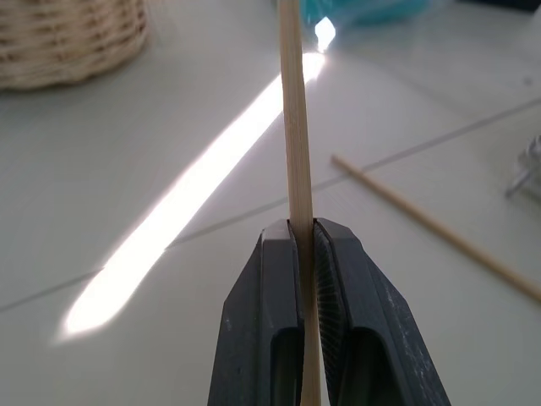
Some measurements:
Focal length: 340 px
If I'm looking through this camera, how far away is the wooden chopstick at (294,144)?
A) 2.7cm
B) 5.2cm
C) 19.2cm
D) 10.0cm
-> D
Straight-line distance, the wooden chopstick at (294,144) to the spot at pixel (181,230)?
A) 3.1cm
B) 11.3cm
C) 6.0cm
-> B
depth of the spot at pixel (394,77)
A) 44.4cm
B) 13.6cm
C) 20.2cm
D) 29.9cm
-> D
